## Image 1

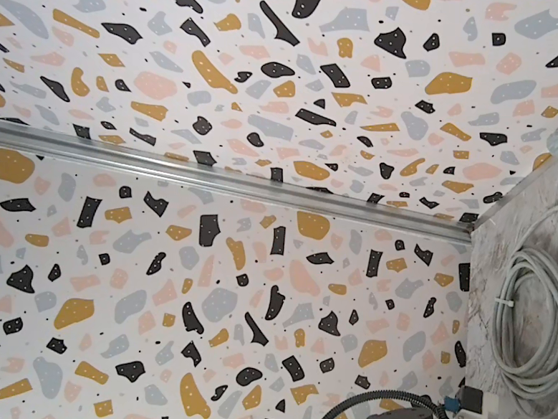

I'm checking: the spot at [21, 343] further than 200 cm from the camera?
nope
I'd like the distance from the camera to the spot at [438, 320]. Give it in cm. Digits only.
88.0
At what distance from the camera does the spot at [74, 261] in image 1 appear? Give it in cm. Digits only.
90.6
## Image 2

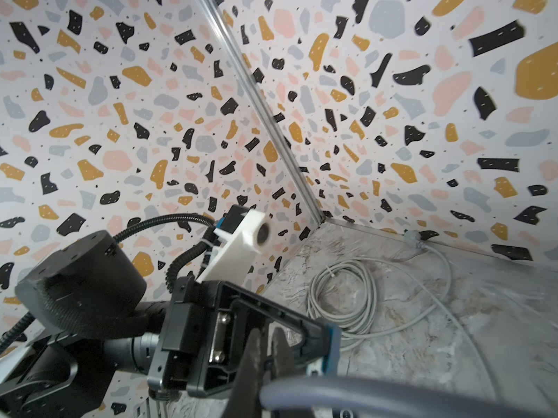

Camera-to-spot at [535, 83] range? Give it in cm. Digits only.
32.5
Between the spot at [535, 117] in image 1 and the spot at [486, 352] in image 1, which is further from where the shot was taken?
spot at [486, 352] in image 1
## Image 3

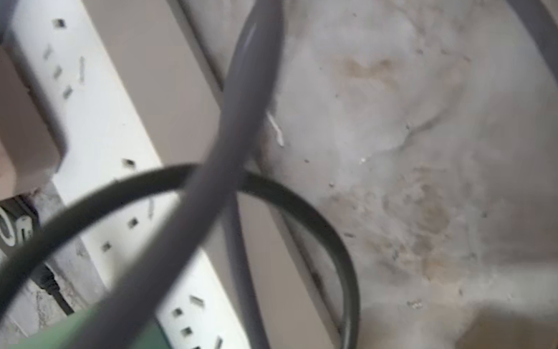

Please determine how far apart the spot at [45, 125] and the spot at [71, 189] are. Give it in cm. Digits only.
2.1
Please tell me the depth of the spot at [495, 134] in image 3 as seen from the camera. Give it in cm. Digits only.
9.6
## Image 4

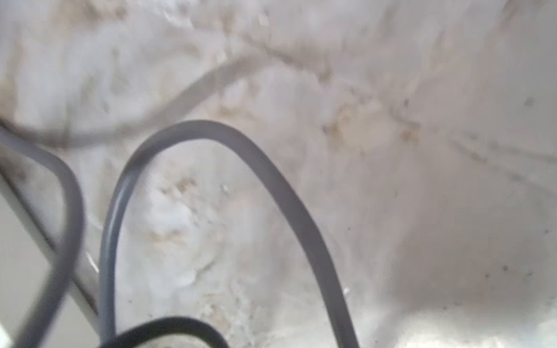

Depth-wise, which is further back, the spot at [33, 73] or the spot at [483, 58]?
spot at [33, 73]
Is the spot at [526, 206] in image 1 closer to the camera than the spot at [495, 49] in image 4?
nope
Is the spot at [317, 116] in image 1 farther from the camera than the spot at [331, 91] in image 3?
yep
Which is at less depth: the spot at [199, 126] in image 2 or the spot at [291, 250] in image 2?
spot at [199, 126] in image 2
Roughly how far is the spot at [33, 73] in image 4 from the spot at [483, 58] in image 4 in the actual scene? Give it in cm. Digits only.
16.5
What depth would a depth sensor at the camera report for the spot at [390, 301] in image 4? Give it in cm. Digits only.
10.8
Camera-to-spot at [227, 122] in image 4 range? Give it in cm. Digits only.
12.8
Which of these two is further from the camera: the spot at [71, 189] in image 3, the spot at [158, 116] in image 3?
spot at [71, 189] in image 3
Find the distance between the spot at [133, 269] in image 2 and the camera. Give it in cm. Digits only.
18.4
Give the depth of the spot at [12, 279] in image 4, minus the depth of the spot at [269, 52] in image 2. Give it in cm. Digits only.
-43.2
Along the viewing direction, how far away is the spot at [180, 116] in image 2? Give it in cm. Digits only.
63.2
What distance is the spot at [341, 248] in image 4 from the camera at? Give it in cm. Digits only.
11.4
